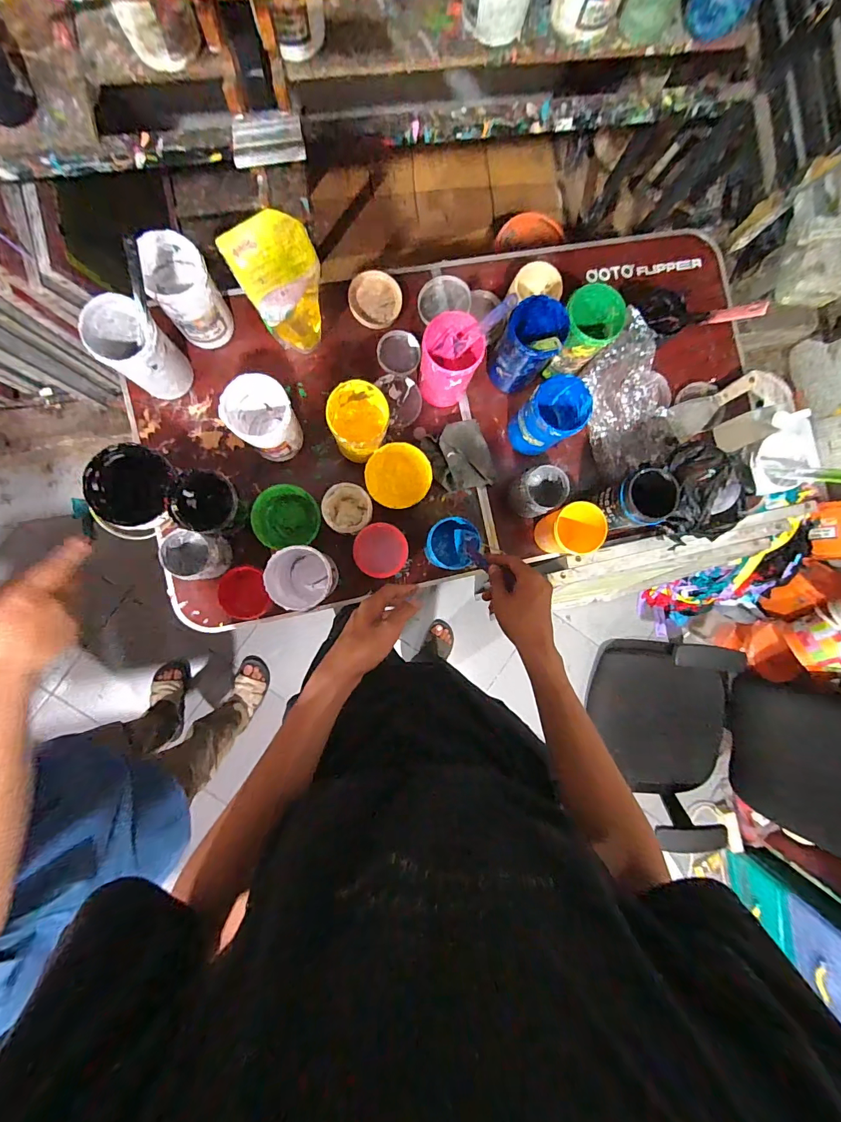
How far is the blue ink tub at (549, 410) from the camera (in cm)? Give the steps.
Opposite edges: (508, 439), (590, 392)
Actual size ≈ 16.5 cm
Apparent size = √((590 − 508)² + (439 − 392)²) = 95 px
Focal length ≈ 410 px
Distance = focal length × actual size / apparent size = 410 × 16.5 / 95 = 71.2 cm
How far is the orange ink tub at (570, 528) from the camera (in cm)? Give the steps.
Opposite edges: (534, 528), (608, 528)
Actual size ≈ 13.1 cm
Apparent size = 608 − 534 = 74 px
Distance = focal length × actual size / apparent size = 410 × 13.1 / 74 = 72.6 cm
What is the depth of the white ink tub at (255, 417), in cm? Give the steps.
Opposite edges: (227, 385), (301, 449)
Actual size ≈ 16.0 cm
Apparent size = √((301 − 227)² + (449 − 385)²) = 98 px
Distance = focal length × actual size / apparent size = 410 × 16.0 / 98 = 66.9 cm
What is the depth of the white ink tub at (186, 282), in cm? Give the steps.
Opposite edges: (152, 230), (213, 350)
Actual size ≈ 21.2 cm
Apparent size = √((213 − 152)² + (350 − 230)²) = 135 px
Distance = focal length × actual size / apparent size = 410 × 21.2 / 135 = 64.4 cm
